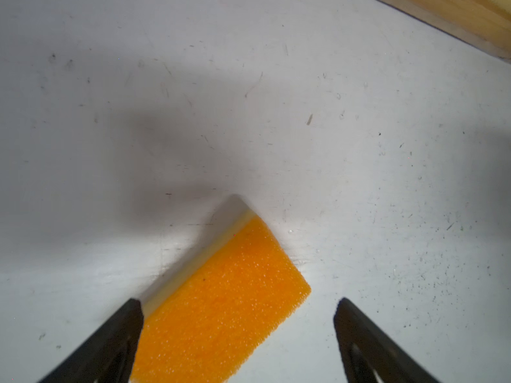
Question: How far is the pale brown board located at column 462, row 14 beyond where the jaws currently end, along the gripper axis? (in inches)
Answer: 5.8 in

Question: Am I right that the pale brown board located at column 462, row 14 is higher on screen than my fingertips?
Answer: yes

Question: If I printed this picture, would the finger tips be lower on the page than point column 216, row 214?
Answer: yes

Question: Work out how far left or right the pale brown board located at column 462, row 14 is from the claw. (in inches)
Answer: 7.1 in right

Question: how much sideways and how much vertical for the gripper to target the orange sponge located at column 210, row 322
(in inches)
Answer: 0.6 in left, 2.1 in down

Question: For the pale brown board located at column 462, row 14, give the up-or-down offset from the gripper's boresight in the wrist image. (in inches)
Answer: 4.8 in up

